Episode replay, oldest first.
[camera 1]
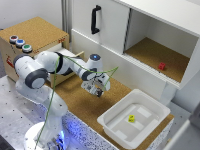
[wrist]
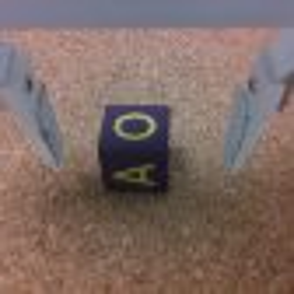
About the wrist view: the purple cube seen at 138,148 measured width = 29 mm.
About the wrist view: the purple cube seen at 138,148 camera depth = 160 mm.
